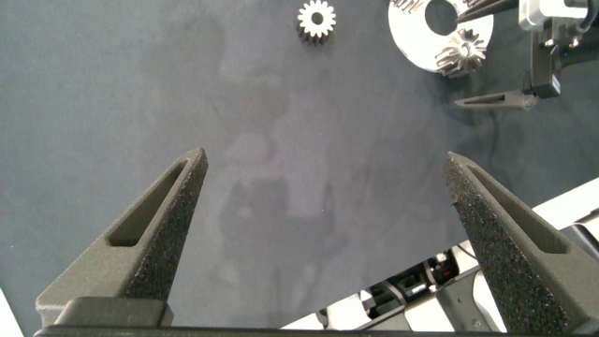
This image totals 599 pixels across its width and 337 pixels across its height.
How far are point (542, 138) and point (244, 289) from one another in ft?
1.426

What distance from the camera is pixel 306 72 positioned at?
36.3 cm

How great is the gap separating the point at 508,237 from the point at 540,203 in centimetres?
42.0

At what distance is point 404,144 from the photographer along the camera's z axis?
0.379 meters

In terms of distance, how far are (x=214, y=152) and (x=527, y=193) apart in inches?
16.08

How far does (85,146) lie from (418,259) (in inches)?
16.22

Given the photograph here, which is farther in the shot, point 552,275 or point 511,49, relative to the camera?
point 511,49

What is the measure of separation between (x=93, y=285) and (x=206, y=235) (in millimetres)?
293

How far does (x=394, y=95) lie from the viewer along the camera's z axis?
0.378m

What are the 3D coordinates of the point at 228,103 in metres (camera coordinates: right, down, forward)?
(-0.081, -0.075, 0.351)

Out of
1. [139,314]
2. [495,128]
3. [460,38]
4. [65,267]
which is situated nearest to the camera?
[139,314]

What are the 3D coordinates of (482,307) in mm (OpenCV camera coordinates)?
(271, 206, 445)

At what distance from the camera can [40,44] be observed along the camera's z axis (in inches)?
12.79

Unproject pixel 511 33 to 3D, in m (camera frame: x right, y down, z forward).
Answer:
(0.282, -0.179, 0.400)

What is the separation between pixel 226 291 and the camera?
34.9 centimetres

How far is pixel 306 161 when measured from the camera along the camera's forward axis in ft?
1.189

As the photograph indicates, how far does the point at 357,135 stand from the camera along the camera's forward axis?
1.217 ft

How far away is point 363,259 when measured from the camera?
0.370 metres

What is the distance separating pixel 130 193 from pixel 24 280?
0.139m

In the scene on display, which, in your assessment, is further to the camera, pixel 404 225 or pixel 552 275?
pixel 404 225

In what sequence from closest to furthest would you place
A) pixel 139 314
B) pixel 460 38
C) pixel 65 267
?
1. pixel 139 314
2. pixel 65 267
3. pixel 460 38

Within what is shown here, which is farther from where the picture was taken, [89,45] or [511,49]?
[511,49]

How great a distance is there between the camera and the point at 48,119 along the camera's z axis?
32.5 cm
